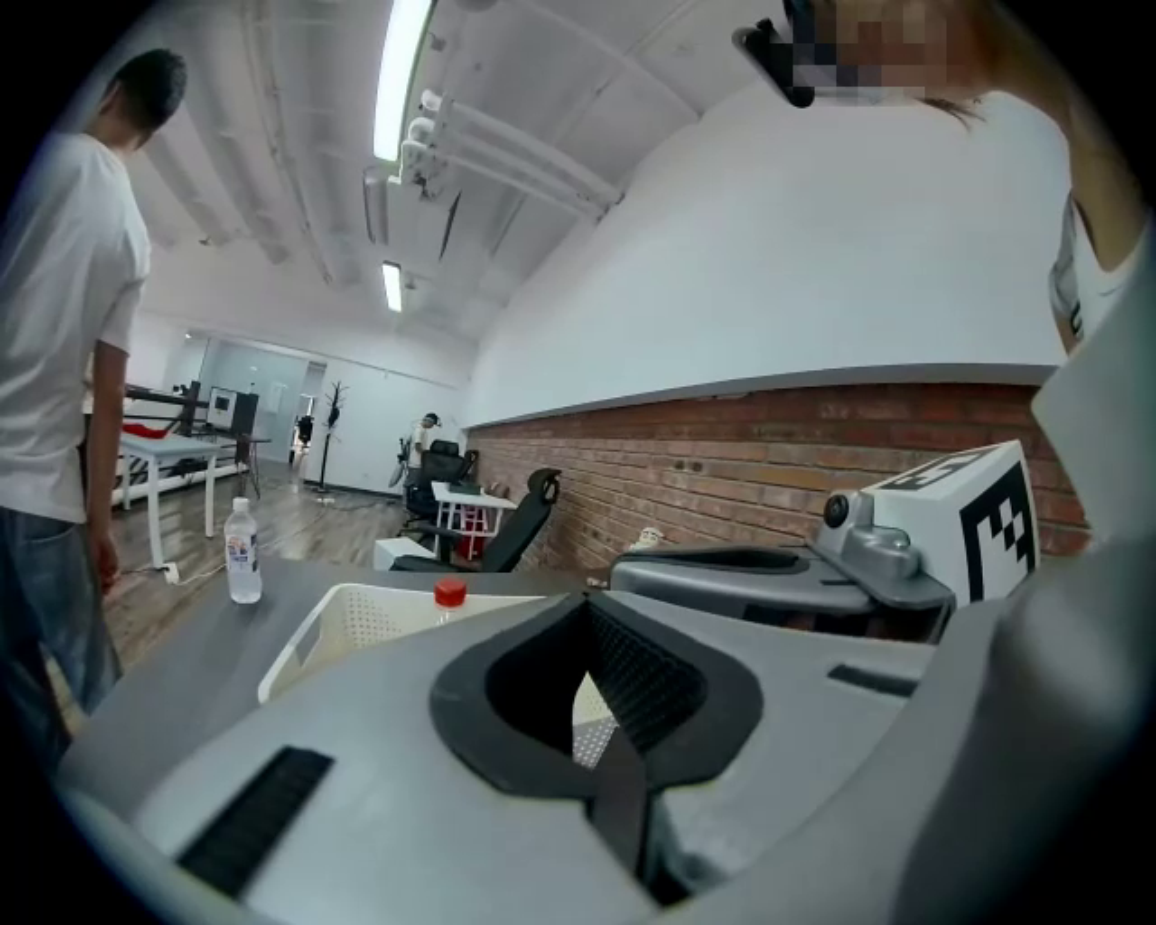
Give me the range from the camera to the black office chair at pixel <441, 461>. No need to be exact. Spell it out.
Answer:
Three hundred six centimetres.
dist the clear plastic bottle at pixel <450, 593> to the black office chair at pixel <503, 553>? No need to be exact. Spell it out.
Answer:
One hundred three centimetres.
